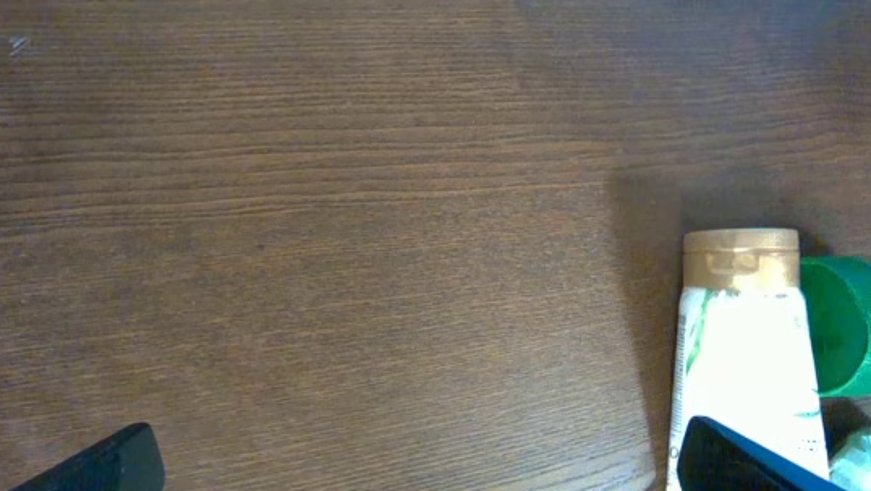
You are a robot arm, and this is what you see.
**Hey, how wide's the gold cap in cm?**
The gold cap: about 2.8 cm.

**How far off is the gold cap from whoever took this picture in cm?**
It's roughly 23.5 cm from the lens.

